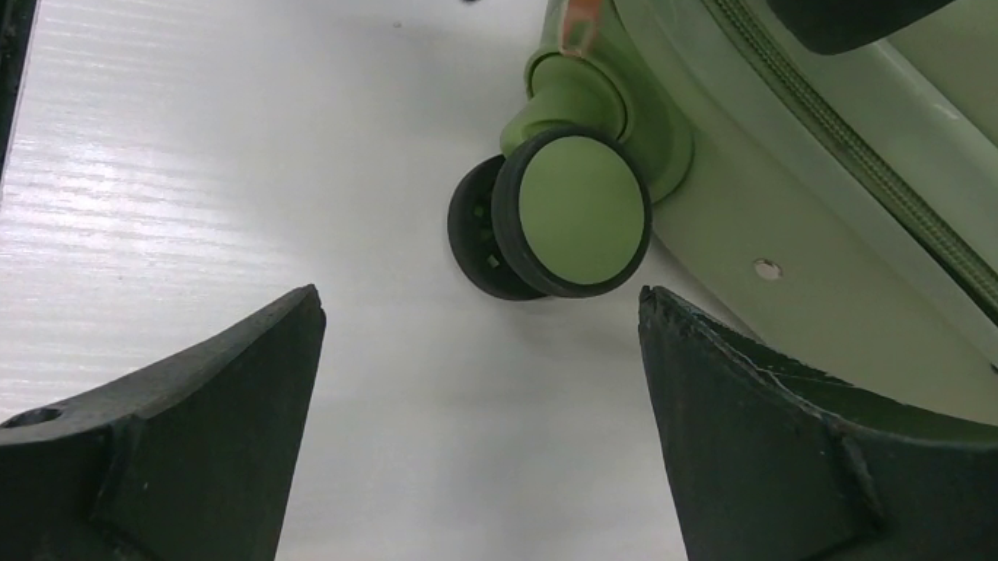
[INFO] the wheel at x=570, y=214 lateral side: right
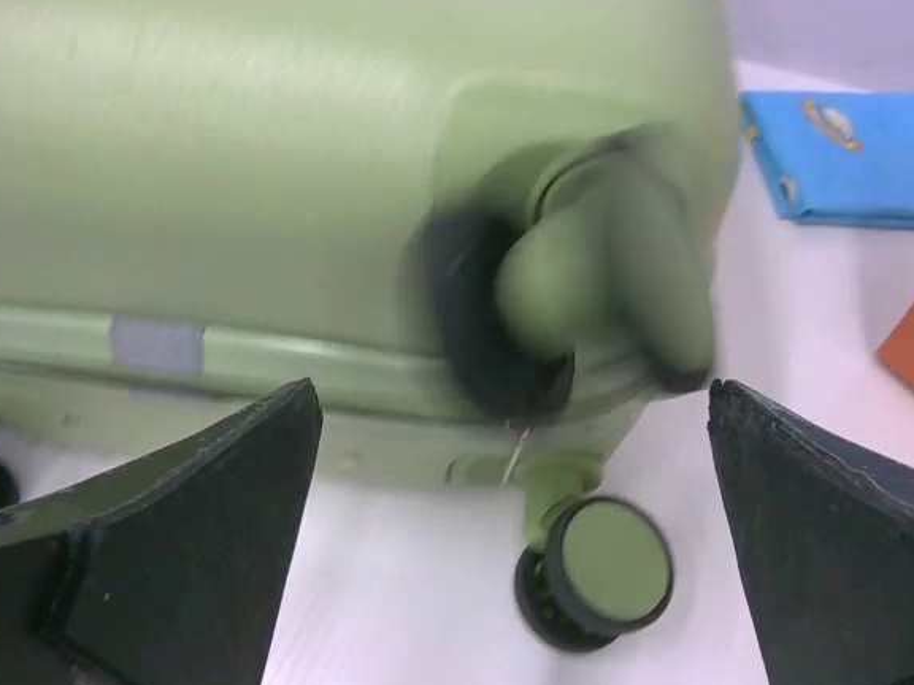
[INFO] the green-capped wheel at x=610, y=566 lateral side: right
